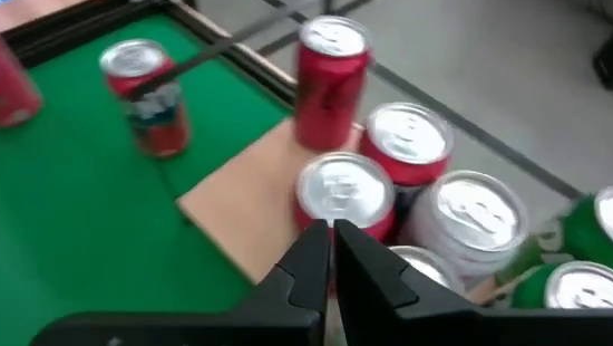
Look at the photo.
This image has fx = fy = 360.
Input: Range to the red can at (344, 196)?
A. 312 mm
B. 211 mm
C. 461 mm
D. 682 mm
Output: B. 211 mm
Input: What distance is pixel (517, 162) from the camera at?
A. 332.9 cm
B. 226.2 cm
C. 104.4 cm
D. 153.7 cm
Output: D. 153.7 cm
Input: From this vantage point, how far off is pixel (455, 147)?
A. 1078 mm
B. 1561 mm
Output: B. 1561 mm
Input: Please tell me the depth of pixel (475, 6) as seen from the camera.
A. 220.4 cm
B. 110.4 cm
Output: A. 220.4 cm
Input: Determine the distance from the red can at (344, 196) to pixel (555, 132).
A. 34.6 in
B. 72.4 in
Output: B. 72.4 in
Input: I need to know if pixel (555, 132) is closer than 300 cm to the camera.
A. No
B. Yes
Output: B. Yes
